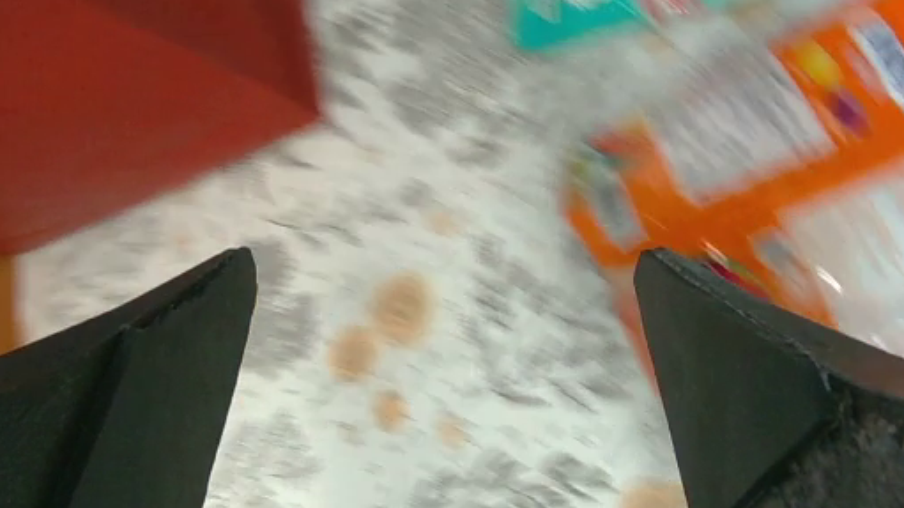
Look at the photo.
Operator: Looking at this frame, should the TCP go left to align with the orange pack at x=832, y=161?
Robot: no
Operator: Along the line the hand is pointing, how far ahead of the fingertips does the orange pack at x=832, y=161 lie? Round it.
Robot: approx. 10 centimeters
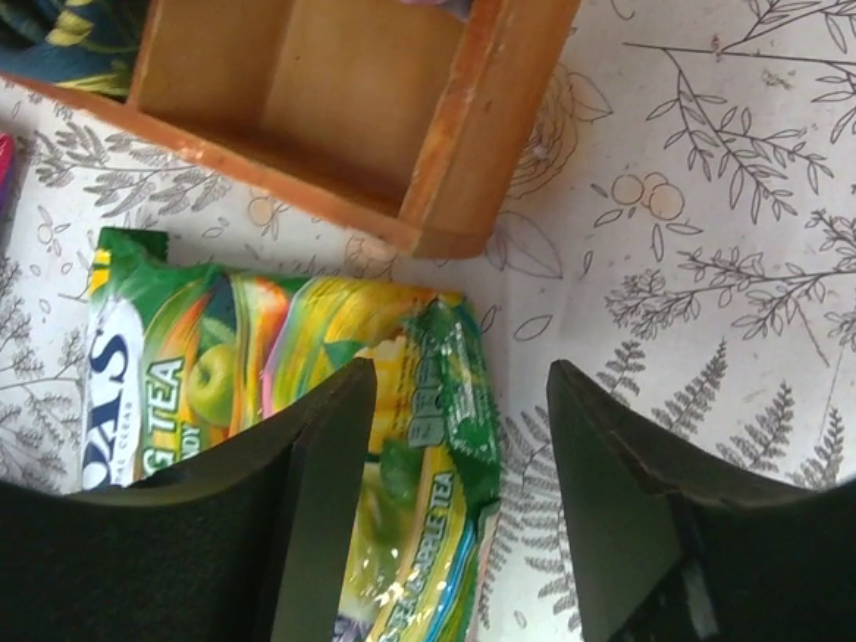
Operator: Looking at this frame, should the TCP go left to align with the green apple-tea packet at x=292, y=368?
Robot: yes
